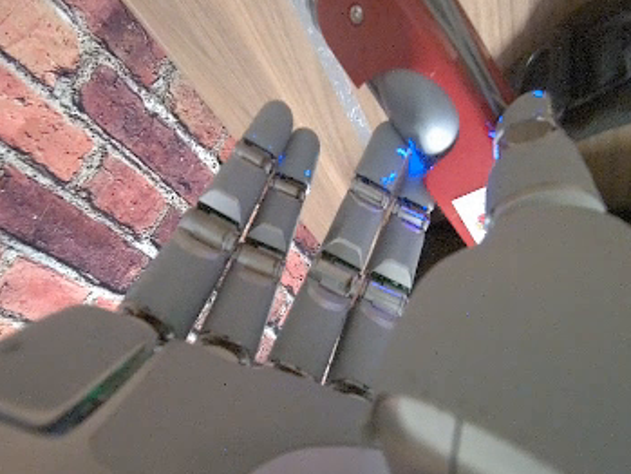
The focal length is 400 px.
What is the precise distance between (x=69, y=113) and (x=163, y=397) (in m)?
0.472

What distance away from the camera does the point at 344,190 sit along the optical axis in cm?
49.6

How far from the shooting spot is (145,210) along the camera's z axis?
521 mm

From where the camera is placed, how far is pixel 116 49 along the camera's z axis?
0.458 m

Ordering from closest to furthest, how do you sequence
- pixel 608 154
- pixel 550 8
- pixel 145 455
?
1. pixel 145 455
2. pixel 550 8
3. pixel 608 154

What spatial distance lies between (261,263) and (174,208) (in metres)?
0.465

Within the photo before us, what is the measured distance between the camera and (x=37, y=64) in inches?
16.25

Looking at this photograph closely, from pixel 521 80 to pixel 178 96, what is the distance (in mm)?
430

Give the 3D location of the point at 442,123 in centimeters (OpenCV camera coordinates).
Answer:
(4.0, -3.3, 13.0)

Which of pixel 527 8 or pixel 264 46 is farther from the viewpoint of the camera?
pixel 264 46

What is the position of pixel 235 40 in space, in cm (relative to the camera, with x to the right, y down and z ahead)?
(-6.9, -15.5, 36.5)

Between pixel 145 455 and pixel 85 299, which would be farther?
pixel 85 299

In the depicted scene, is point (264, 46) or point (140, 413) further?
point (264, 46)

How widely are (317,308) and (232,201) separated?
0.038 meters

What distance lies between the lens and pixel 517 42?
208 mm

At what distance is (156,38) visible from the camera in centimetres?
45.6

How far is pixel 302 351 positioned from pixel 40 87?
445mm

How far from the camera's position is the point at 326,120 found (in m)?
0.383

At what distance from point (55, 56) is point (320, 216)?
1.214ft

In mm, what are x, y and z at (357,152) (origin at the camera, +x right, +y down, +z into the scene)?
(41, -74, 401)

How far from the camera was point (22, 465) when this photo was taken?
0.047 m

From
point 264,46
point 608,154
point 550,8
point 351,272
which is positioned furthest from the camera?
point 264,46

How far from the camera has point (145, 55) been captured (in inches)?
18.90
